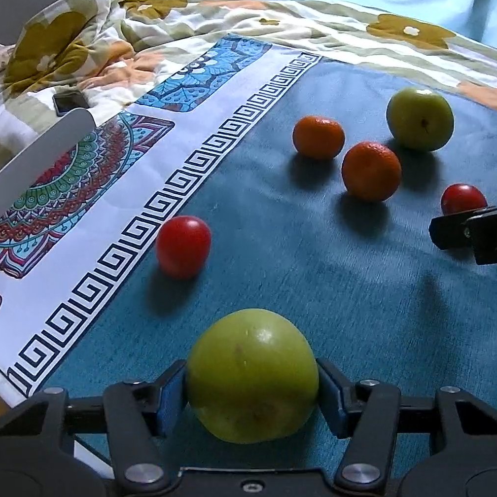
- Width of the tomato located at (183,237) please. [cm] Digits only.
= 2.9
- Please work out how wide the large green fruit located at (252,379) is. [cm] Digits only.
= 4.7
- what depth is the tomato located at (183,237) at
[cm] Digits only.
= 18.9
- What depth does the camera see the large green fruit located at (252,379) at? [cm] Digits only.
= 11.7
- What's the range from the camera to the orange located at (370,168)? [cm] Digits only.
= 21.0
